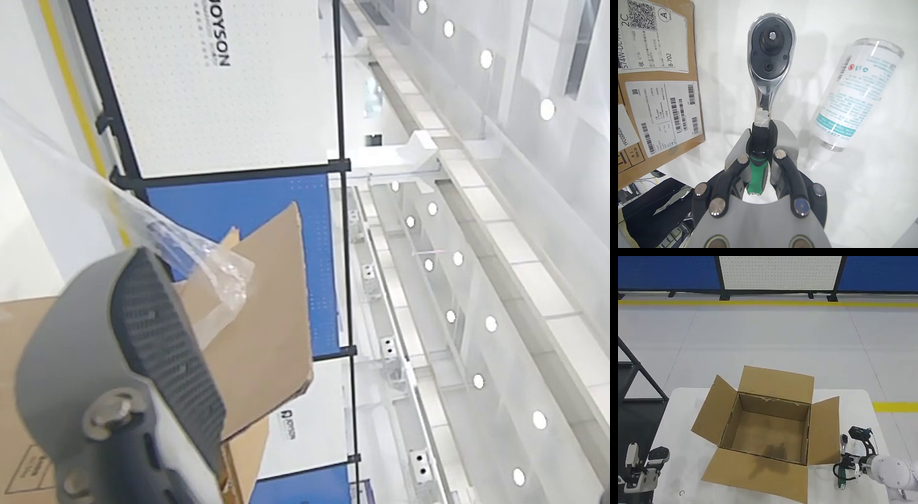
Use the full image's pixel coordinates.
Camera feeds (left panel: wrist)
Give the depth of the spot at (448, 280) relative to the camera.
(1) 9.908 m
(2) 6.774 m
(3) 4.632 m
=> 1
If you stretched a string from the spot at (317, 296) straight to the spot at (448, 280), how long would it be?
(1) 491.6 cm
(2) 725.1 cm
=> 2
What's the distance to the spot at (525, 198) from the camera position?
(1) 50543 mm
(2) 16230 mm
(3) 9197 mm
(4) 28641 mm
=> 3
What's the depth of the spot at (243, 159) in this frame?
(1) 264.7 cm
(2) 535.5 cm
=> 1
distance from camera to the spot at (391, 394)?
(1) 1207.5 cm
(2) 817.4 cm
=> 2
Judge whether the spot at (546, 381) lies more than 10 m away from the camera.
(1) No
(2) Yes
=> 1
